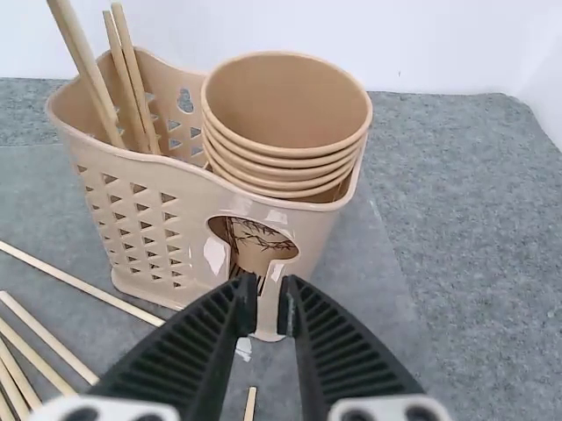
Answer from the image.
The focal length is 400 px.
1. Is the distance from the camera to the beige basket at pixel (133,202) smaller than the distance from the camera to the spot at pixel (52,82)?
Yes.
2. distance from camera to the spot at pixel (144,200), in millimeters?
I'd say 214 mm.
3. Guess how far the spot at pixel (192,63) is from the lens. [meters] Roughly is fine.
The spot at pixel (192,63) sits about 0.46 m away.
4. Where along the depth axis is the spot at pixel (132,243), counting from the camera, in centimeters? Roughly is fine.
Approximately 25 cm.
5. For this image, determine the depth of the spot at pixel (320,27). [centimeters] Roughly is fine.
Its depth is about 45 cm.
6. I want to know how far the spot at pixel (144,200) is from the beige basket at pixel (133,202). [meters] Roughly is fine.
Close to 0.01 m.
